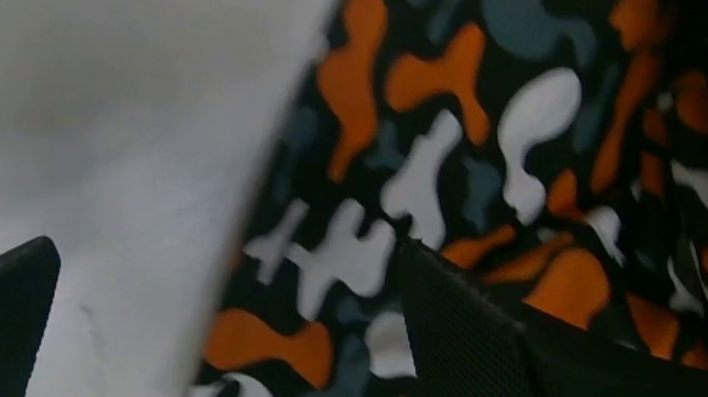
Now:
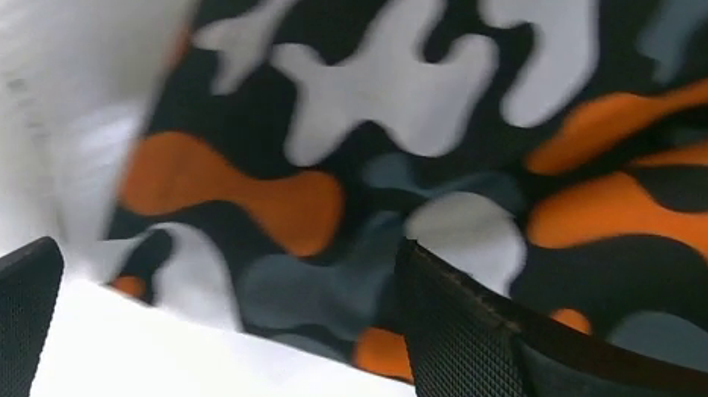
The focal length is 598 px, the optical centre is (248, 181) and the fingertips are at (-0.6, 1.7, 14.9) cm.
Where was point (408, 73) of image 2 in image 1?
[351, 247]
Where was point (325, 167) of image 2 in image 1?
[319, 319]
